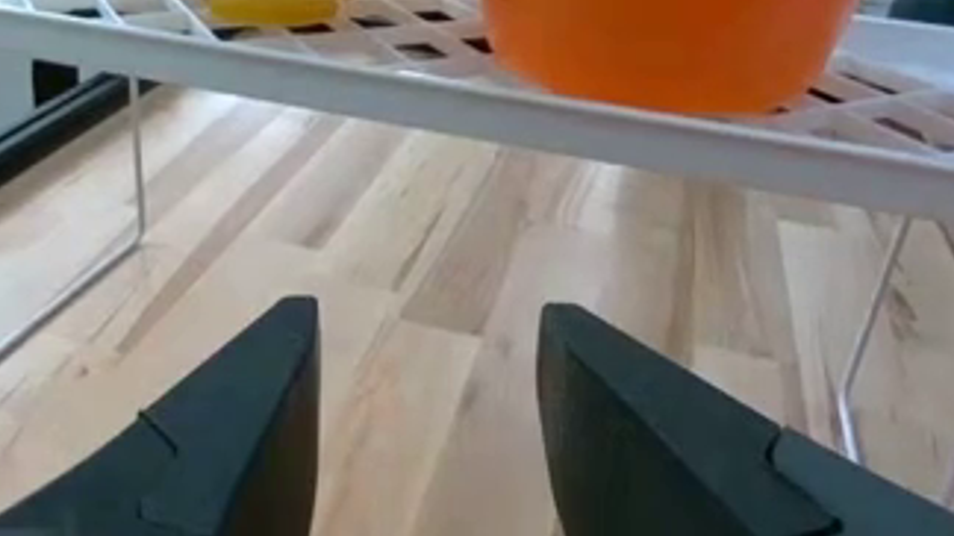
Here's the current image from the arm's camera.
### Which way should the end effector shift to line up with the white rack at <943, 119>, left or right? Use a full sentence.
In the photo, the white rack at <943, 119> is found to the right of the gripper.

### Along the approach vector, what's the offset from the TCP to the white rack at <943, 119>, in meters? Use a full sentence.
Depth-wise, along the approach, the white rack at <943, 119> lies in front of the fingers by 0.168 m.

